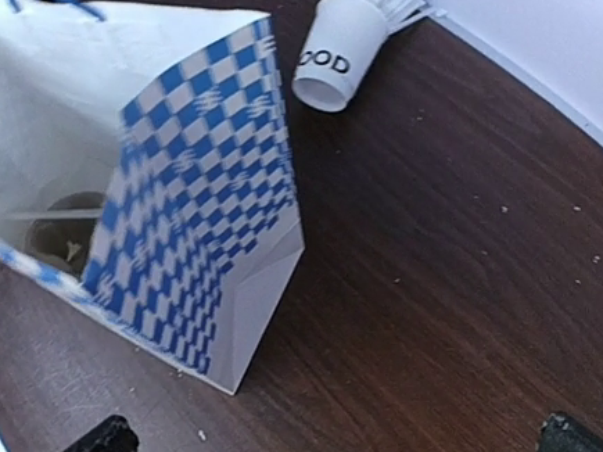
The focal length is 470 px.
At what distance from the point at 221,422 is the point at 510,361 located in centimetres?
26.1

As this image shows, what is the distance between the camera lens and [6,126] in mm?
336

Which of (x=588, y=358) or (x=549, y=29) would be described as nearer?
(x=588, y=358)

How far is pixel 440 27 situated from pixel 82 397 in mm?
594

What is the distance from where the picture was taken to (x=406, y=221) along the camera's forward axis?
1.467 feet

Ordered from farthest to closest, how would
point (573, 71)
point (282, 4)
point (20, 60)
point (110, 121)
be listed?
point (282, 4) > point (573, 71) > point (110, 121) > point (20, 60)

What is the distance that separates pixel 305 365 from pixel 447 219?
0.635 feet

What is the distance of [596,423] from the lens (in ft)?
1.145

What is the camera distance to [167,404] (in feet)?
1.273

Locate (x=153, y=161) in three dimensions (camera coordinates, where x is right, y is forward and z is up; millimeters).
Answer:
(-67, 204, 28)

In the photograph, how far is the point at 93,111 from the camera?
0.348m

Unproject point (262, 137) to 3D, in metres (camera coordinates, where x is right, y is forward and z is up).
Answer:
(-0.022, 0.256, 0.048)

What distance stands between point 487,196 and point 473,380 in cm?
18.6

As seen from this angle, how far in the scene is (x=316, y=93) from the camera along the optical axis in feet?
1.599

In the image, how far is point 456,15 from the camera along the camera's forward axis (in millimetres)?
571

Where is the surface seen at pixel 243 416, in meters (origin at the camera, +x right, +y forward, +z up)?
(-0.051, 0.381, -0.164)

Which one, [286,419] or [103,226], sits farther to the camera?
[286,419]

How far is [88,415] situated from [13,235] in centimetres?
18.2

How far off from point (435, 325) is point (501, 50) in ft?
1.237

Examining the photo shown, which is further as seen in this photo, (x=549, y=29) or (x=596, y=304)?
(x=549, y=29)

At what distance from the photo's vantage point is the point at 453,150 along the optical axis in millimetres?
477

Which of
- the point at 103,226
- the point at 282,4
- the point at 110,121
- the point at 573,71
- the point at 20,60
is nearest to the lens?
the point at 103,226

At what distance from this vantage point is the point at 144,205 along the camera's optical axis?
0.629 ft
